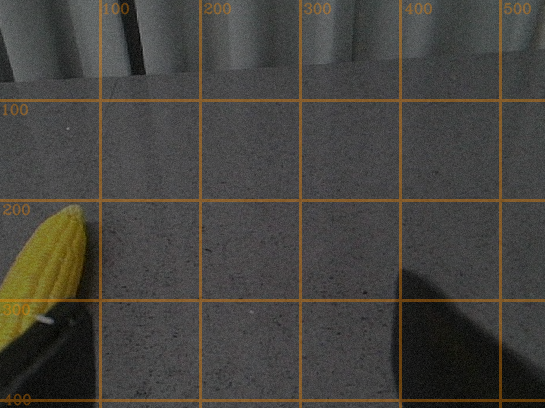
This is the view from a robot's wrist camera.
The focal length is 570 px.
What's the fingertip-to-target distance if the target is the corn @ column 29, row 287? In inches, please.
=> It measures 11.2 inches.
